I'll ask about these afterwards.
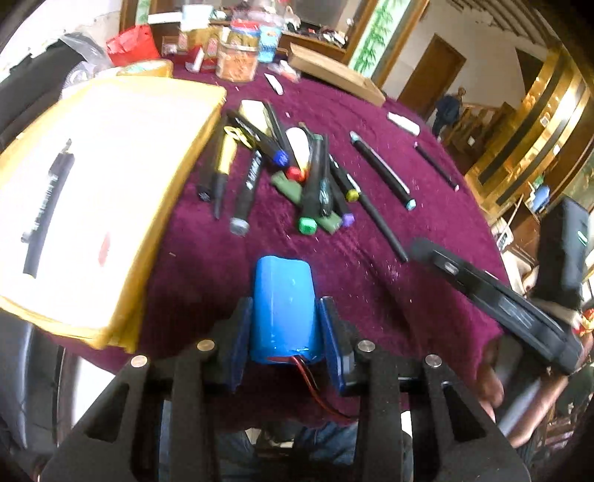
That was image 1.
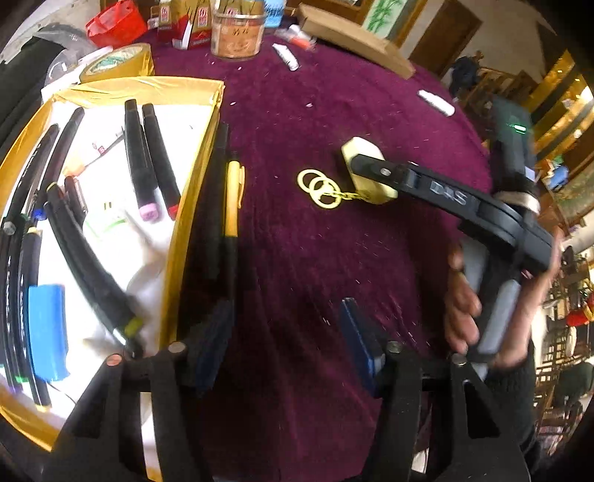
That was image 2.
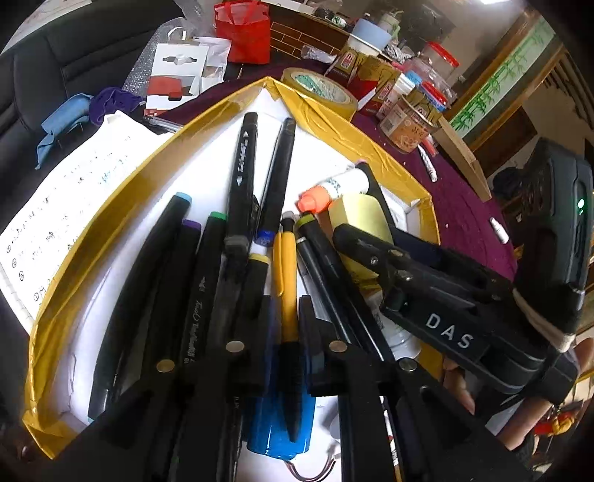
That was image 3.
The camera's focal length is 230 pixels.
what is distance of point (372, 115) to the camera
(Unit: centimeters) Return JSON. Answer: {"estimate_cm": 36.3}
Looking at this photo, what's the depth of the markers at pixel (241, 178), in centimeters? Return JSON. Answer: {"estimate_cm": 14.0}
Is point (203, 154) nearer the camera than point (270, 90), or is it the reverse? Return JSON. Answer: {"estimate": "point (203, 154)"}
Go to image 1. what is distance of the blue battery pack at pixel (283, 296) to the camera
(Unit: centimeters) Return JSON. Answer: {"estimate_cm": 11.3}
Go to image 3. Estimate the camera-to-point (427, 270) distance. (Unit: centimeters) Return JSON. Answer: {"estimate_cm": 8.9}
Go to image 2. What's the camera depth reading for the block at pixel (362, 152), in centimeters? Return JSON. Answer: {"estimate_cm": 18.1}
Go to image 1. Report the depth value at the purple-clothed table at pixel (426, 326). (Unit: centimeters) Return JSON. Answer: {"estimate_cm": 18.6}
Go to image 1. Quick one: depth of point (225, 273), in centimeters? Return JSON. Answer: {"estimate_cm": 16.0}
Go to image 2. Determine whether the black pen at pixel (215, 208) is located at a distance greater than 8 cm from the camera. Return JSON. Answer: {"estimate": true}
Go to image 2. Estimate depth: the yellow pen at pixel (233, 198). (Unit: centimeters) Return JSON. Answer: {"estimate_cm": 16.5}
